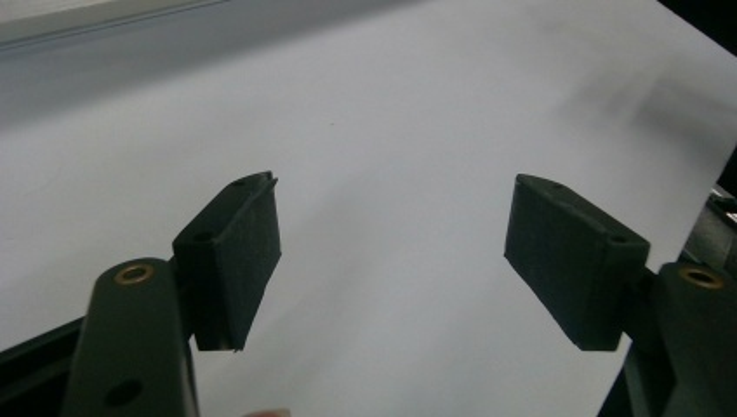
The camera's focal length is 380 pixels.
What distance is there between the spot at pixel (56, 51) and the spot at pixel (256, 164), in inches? about 4 inches
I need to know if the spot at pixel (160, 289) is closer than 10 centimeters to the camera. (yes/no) yes
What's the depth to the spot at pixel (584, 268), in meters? about 0.08 meters
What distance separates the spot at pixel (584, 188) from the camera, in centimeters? about 25 centimeters
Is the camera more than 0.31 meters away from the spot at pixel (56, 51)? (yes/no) no
